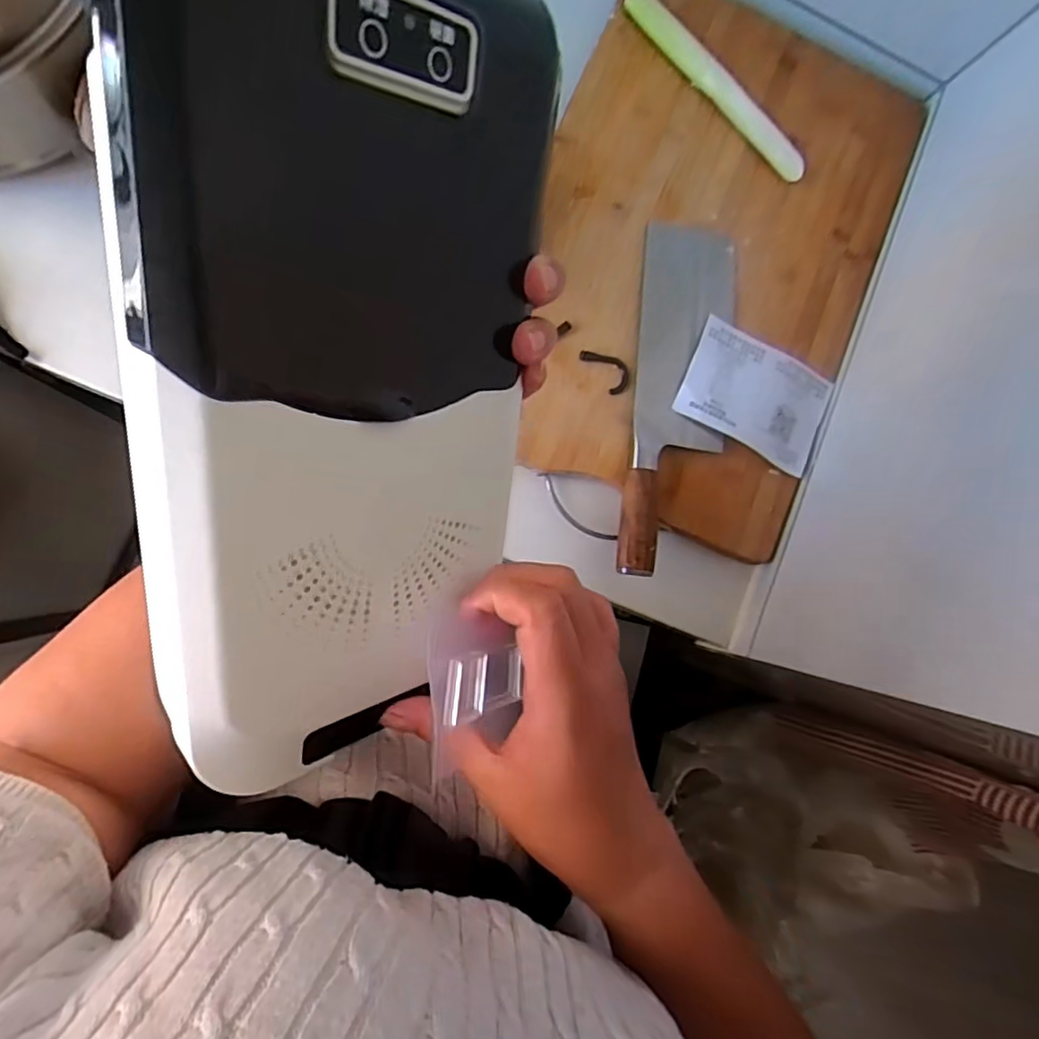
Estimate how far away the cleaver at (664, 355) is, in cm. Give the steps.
Edges: (680, 223), (649, 576)
Real span ≈ 30.7 cm
Span in pixels = √((680 - 649)² + (576 - 223)²) = 354 px
Focal length ≈ 590 px
Distance = focal length · real span / span in pixels = 590 · 30.7 / 354 = 51.2 cm
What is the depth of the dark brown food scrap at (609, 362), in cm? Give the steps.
Edges: (584, 350), (622, 393)
Real span ≈ 5.1 cm
Span in pixels = √((622 - 584)² + (393 - 350)²) = 57 px
Distance = focal length · real span / span in pixels = 590 · 5.1 / 57 = 52.8 cm
